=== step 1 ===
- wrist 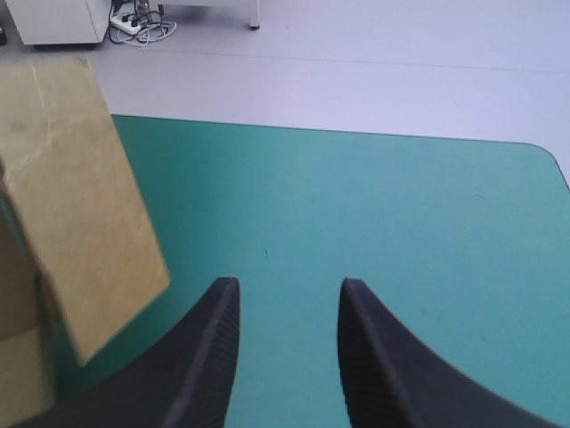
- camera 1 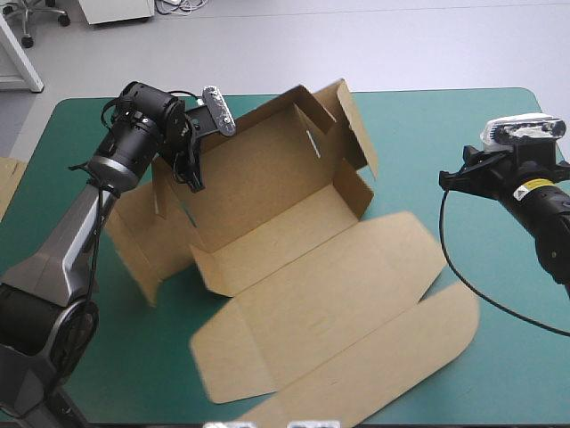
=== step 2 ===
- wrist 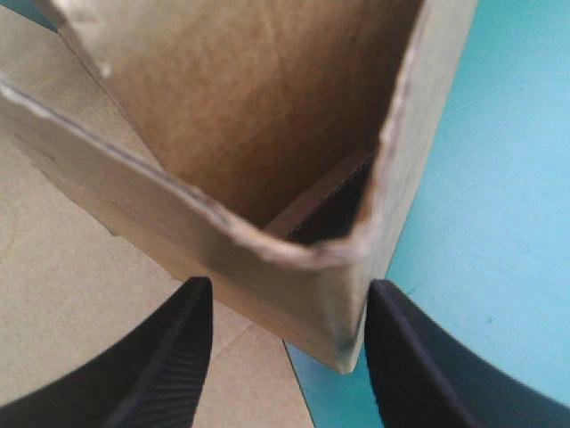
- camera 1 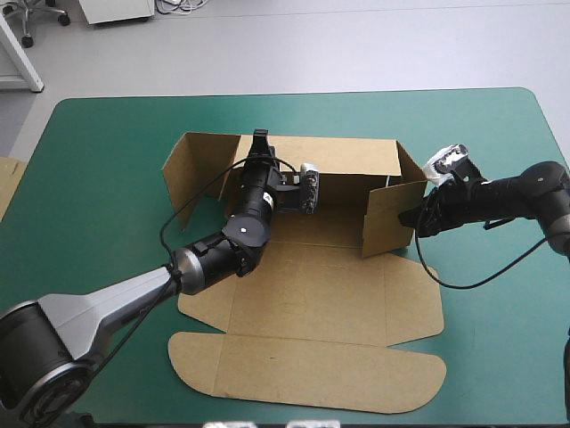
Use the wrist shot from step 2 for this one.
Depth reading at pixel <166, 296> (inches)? 10.0 inches.
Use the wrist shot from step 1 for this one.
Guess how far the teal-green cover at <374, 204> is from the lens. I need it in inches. 20.0 inches.
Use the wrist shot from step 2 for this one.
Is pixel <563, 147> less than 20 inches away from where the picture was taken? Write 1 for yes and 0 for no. 1
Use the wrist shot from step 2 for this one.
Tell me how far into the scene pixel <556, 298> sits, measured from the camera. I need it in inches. 8.2 inches.
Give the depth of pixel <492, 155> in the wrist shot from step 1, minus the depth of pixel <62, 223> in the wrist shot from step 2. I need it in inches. 10.9 inches.
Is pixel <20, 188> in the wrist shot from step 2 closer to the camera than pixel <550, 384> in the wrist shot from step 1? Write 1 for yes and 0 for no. 1
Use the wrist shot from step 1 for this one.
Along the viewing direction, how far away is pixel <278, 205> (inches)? 20.0 inches.
